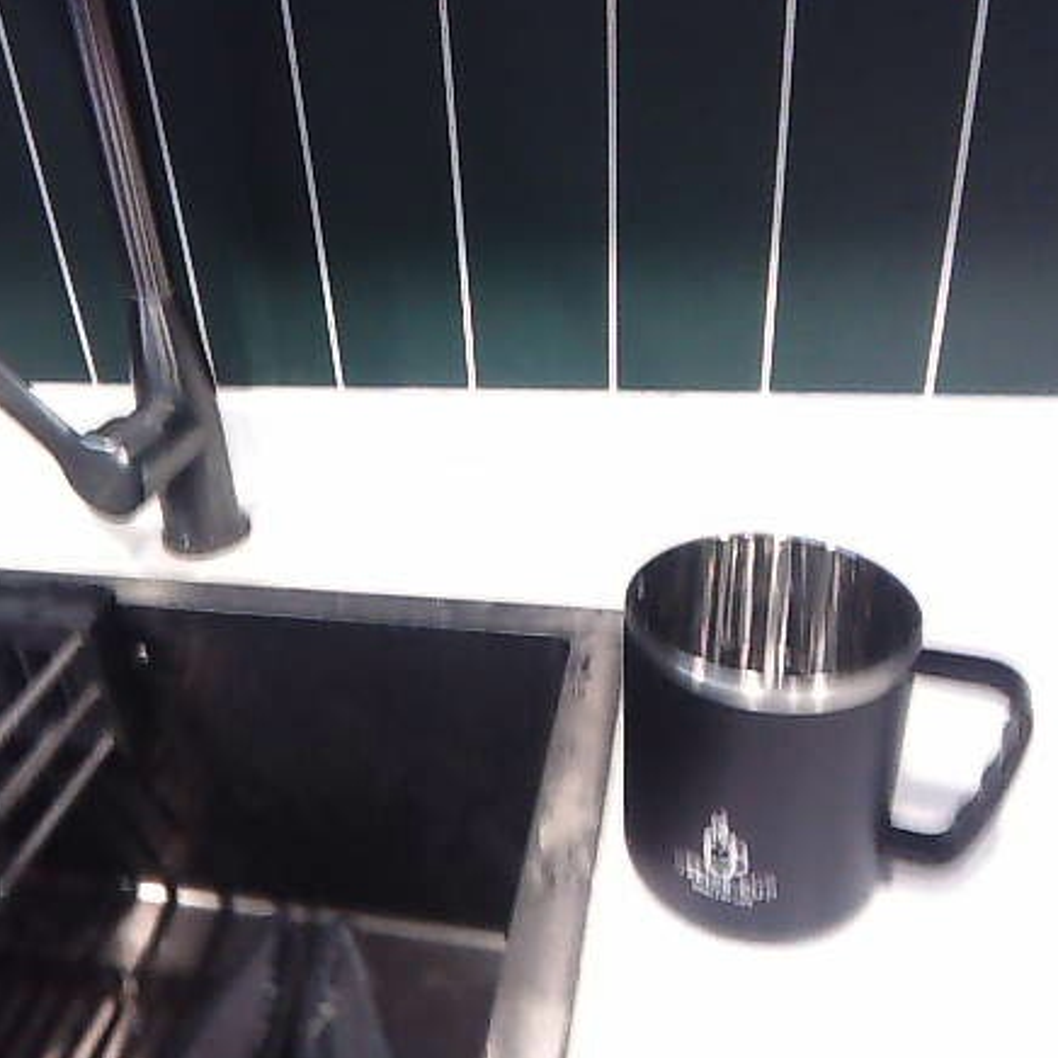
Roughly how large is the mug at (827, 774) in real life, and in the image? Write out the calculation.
Actual size ≈ 11.9 cm
Opposite edges: (827, 544), (827, 928)
Size in the image = 928 - 544 = 384 px
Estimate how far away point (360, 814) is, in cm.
57.3
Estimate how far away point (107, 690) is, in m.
0.559
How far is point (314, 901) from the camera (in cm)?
61.7
